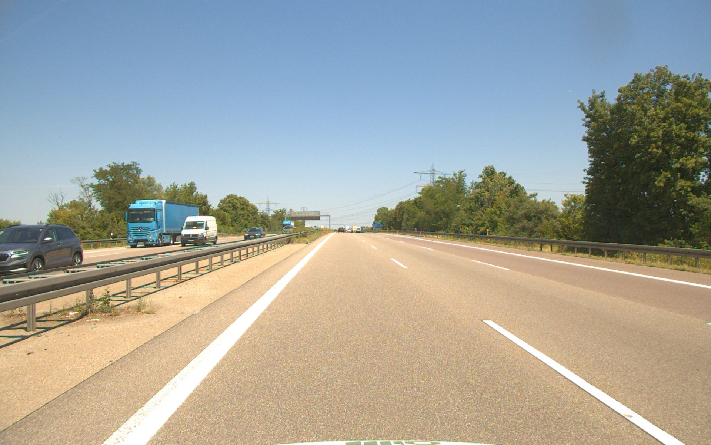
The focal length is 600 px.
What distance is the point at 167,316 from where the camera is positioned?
32.7 feet

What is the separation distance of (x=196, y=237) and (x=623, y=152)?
35145 mm

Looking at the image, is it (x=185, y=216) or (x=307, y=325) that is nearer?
(x=307, y=325)

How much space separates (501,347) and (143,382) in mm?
4312

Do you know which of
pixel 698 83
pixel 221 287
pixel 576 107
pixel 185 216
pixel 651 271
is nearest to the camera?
pixel 221 287

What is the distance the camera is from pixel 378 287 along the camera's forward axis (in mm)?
14662

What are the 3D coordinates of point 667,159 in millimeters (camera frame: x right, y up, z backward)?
(16383, 3017, -31976)

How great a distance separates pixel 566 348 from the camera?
767 cm

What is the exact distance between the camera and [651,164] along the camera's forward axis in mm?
33190

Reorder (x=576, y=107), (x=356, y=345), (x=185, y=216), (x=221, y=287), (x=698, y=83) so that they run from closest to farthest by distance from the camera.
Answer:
(x=356, y=345), (x=221, y=287), (x=698, y=83), (x=576, y=107), (x=185, y=216)

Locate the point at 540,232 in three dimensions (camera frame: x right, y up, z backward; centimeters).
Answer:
(1467, -105, -4894)

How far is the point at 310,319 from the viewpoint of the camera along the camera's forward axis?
9.70m

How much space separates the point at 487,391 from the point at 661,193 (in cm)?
3149

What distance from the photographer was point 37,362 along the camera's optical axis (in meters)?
6.66

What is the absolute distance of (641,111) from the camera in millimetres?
33592

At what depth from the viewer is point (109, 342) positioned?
7.78 m

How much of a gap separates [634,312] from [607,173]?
28.8 meters

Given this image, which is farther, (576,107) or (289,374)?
(576,107)

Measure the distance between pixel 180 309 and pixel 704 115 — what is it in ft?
111

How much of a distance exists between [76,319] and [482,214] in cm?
6689

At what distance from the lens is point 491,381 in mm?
5949

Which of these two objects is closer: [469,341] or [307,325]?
[469,341]

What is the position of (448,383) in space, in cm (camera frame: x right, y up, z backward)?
(84, -152, -579)
